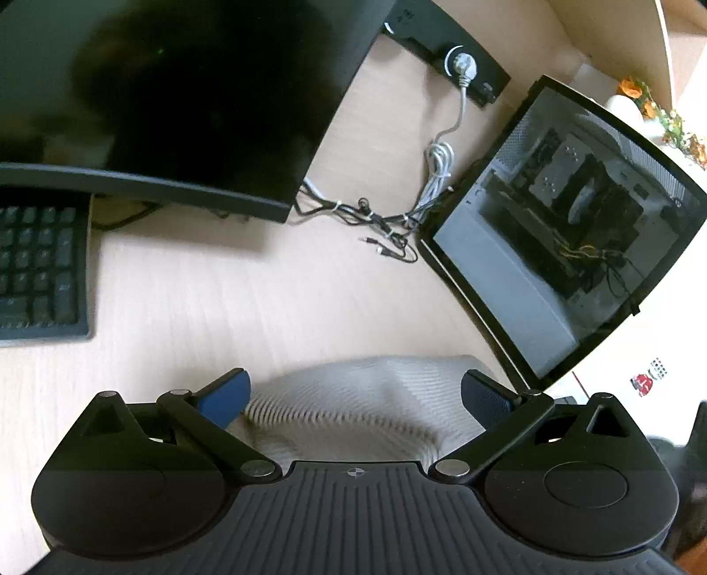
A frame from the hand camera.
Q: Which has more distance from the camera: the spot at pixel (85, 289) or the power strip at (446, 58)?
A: It would be the power strip at (446, 58).
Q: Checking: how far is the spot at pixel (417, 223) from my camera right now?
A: That's 63.0 centimeters.
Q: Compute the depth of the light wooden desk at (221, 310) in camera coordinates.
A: About 27.9 centimeters from the camera.
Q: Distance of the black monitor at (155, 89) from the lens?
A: Maybe 15.7 centimeters.
